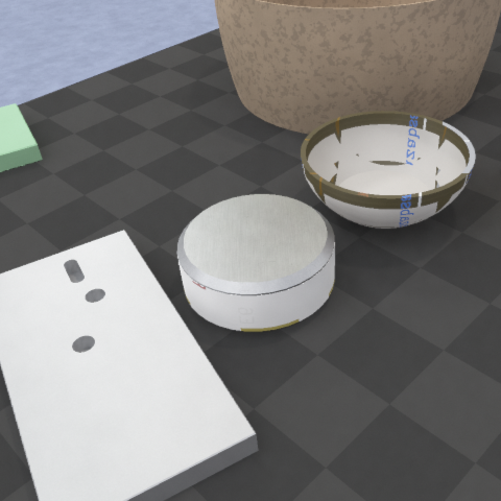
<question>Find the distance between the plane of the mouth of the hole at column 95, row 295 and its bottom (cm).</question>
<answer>0.8 centimeters.</answer>
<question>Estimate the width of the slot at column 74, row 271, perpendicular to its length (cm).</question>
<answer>0.8 centimeters.</answer>
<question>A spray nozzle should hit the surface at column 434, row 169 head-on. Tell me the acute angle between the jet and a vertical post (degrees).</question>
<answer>50 deg.</answer>
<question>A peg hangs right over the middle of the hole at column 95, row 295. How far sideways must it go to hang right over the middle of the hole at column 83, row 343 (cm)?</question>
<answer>3.5 centimeters.</answer>
